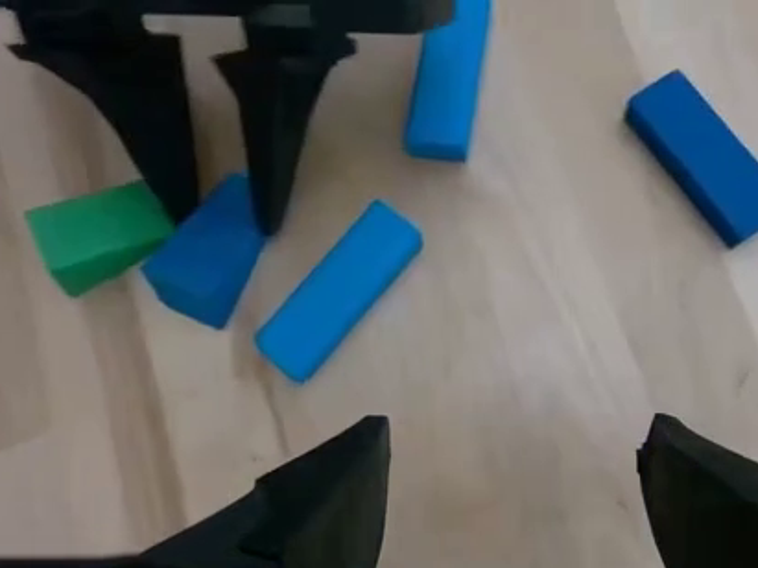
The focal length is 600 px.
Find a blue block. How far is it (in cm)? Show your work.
Location: (723, 177)
Endpoints: (677, 180), (733, 135)
Size in the image = sqrt((733 - 677)**2 + (180 - 135)**2) = 72 px
Actual size ~ 2.7 cm
Distance from the camera = focal length * actual size / size in the image = 600 * 2.7 / 72 = 22.5 cm
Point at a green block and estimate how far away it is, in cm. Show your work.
Location: (100, 231)
Endpoints: (43, 258), (158, 203)
Size in the image = sqrt((158 - 43)**2 + (258 - 203)**2) = 127 px
Actual size ~ 4.9 cm
Distance from the camera = focal length * actual size / size in the image = 600 * 4.9 / 127 = 23.1 cm
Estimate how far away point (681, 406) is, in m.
0.231
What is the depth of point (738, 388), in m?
0.230
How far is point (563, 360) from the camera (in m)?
0.236
